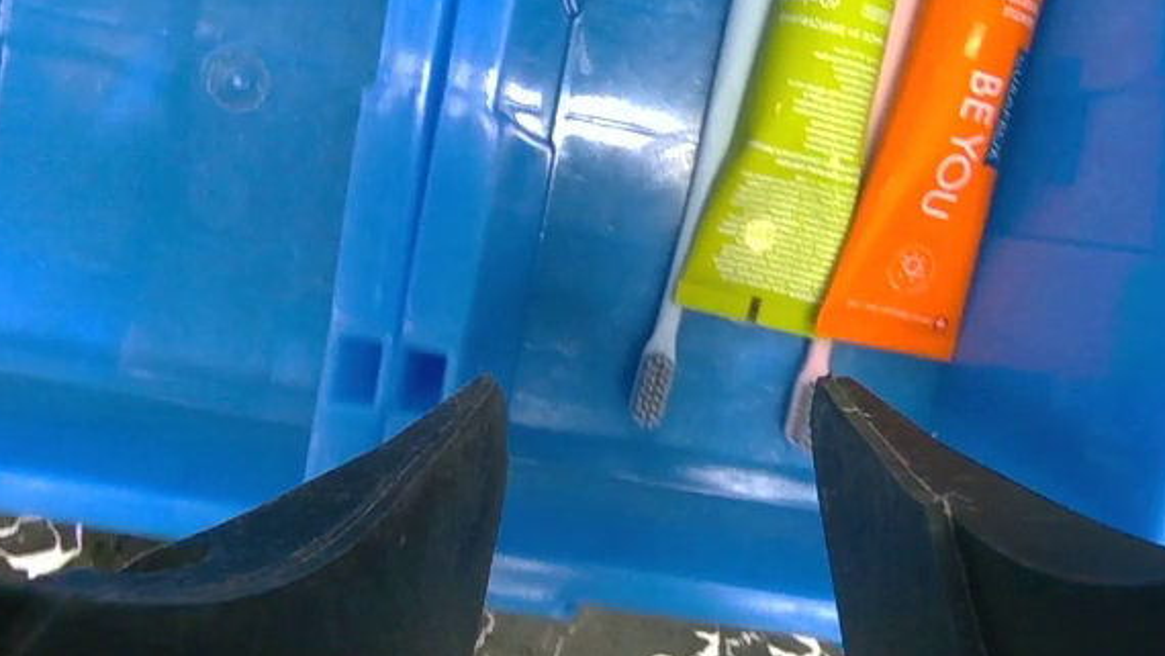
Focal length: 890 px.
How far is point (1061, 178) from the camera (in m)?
0.225
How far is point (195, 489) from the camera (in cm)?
21.0
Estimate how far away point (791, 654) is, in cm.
27.9
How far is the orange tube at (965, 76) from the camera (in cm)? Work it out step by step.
Real size ≈ 3.1 cm
Endpoints: (905, 61), (1016, 89)
Apparent size = √((1016 - 905)² + (89 - 61)²) = 114 px
Depth = focal length · real size / apparent size = 890 · 3.1 / 114 = 24.2 cm
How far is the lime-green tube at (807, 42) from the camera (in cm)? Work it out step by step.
Real size ≈ 3.1 cm
Endpoints: (768, 30), (879, 66)
Apparent size = √((879 - 768)² + (66 - 30)²) = 117 px
Depth = focal length · real size / apparent size = 890 · 3.1 / 117 = 23.6 cm
